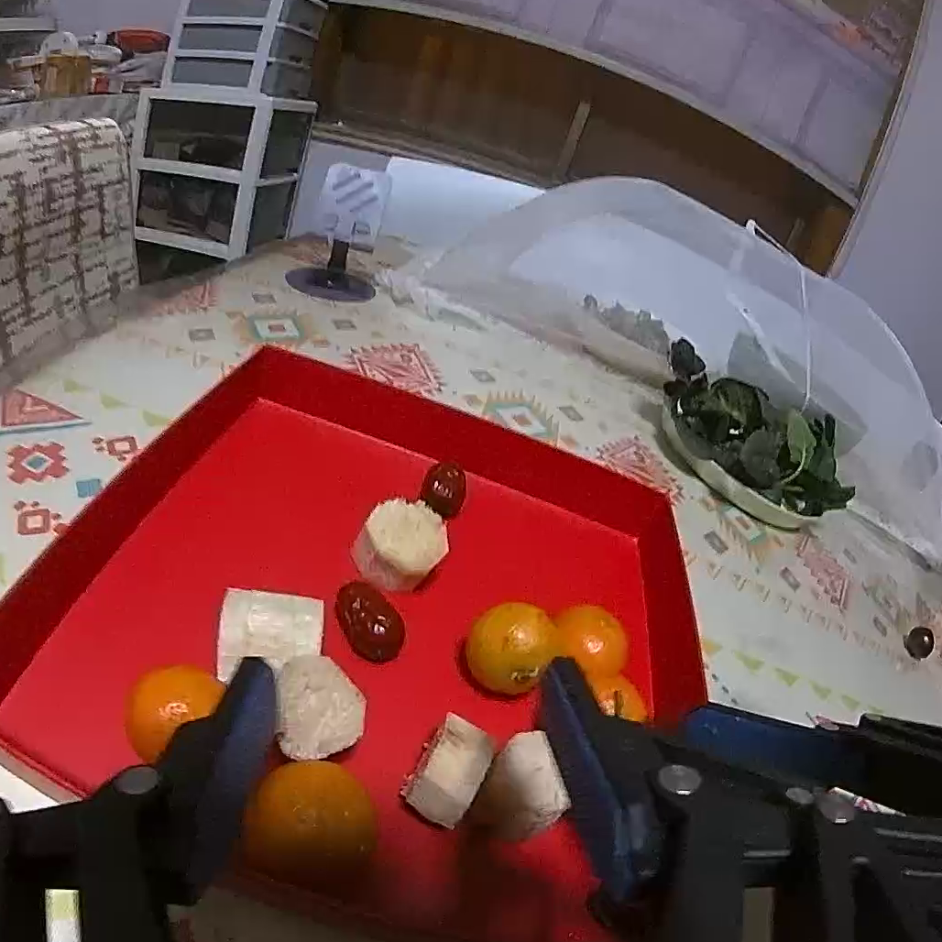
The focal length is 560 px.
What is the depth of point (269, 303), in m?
0.411
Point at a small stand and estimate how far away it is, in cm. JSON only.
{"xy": [330, 282], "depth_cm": 47.2}
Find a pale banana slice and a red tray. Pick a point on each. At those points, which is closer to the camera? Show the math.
Pale banana slice: at (268, 626), depth ≈ 15.6 cm
Red tray: at (258, 489), depth ≈ 24.6 cm
Comparison: 15.6 < 24.6
Closer to the camera: pale banana slice
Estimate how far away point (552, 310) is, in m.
0.486
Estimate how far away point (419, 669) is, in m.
0.201
